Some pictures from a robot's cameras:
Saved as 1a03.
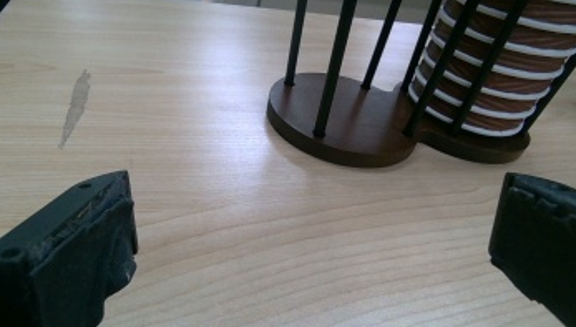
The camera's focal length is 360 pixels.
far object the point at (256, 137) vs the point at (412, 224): The point at (256, 137).
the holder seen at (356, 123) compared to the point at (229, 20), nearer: The holder seen at (356, 123).
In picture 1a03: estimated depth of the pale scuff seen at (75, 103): 21.6 centimeters.
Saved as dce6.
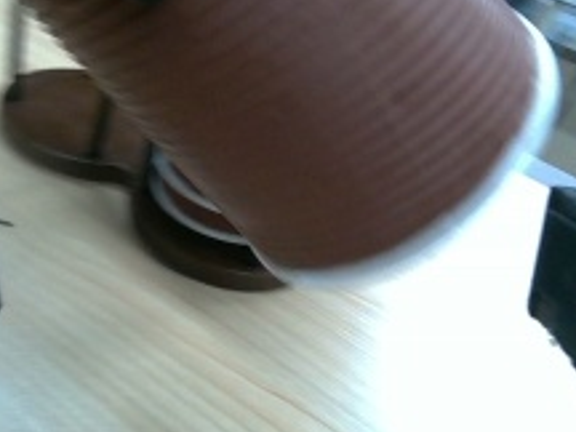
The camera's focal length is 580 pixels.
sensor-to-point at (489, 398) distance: 27.3 centimeters.
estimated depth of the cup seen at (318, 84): 9.0 centimeters.
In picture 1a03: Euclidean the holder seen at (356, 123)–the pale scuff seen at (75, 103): 17.7 centimeters.
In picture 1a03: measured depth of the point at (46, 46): 26.6 centimeters.
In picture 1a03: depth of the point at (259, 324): 12.9 centimeters.
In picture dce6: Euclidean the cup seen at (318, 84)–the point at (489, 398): 22.4 centimeters.
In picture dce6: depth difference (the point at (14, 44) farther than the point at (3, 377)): 11.7 centimeters.
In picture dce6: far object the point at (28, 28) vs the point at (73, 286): The point at (28, 28).
